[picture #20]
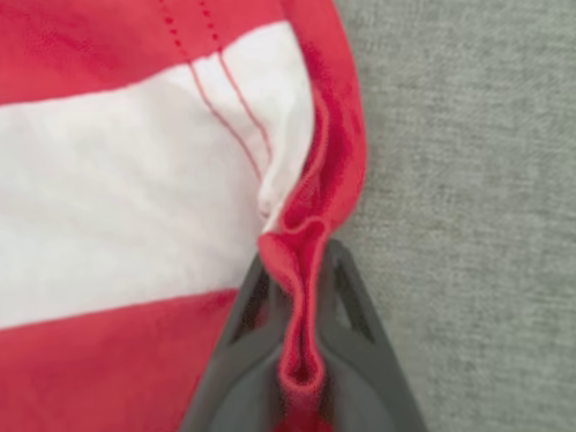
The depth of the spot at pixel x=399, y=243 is 10 centimetres.
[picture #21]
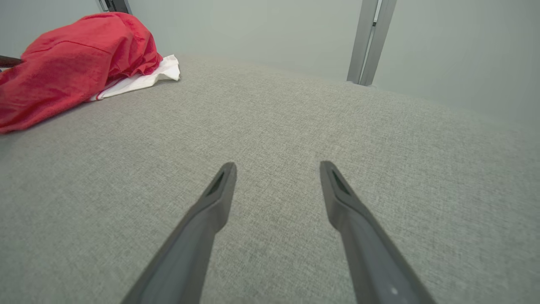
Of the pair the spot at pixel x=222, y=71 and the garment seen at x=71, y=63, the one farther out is the spot at pixel x=222, y=71.
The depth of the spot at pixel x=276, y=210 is 15 centimetres.
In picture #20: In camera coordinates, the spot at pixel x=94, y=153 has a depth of 10 centimetres.
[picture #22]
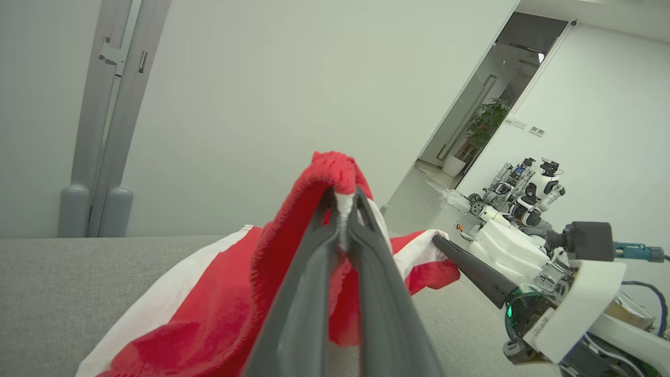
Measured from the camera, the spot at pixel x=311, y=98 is 62 centimetres away.
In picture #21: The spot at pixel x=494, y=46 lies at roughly 42 centimetres from the camera.
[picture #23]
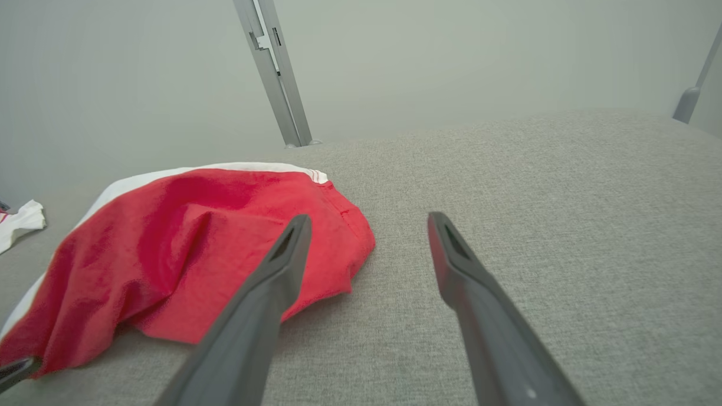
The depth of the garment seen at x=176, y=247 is 17 centimetres.
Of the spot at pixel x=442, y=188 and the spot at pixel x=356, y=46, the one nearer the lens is the spot at pixel x=442, y=188.
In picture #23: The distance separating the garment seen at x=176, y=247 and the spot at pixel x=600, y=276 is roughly 26 centimetres.
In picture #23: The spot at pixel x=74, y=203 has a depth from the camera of 39 centimetres.
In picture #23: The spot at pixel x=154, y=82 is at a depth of 66 centimetres.
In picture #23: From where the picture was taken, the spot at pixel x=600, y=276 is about 18 centimetres away.
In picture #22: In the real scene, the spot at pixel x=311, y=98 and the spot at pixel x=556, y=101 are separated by 444 centimetres, point to point.
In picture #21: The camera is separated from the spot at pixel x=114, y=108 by 27 centimetres.
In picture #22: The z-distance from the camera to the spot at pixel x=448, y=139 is 468 centimetres.
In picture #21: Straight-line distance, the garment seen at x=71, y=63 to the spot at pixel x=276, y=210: 33 centimetres.
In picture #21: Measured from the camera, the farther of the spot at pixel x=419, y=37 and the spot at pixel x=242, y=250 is the spot at pixel x=419, y=37.
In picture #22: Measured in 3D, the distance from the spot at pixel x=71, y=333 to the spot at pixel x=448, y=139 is 513 centimetres.
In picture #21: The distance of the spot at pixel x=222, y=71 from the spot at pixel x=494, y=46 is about 57 centimetres.
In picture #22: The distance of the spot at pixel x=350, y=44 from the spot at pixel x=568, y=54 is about 461 centimetres.
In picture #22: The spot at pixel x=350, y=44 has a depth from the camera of 60 centimetres.
